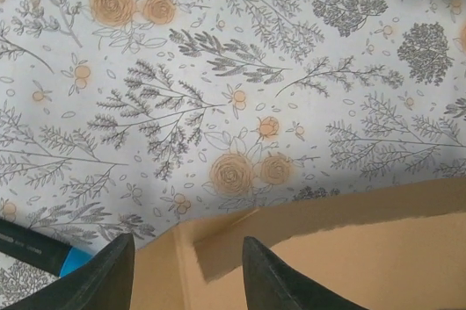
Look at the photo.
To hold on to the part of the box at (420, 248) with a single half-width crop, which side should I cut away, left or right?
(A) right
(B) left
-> B
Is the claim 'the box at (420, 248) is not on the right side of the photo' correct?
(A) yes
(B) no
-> B
